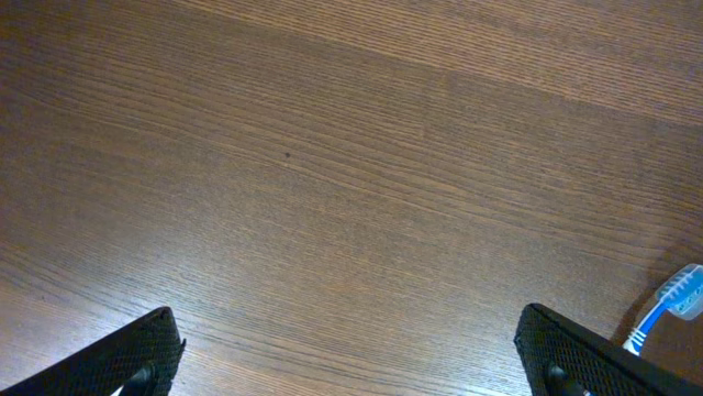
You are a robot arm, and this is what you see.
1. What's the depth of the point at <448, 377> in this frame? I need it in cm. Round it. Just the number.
29
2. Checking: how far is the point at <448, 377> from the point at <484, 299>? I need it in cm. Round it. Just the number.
7
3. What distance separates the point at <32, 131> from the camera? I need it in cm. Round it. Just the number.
31
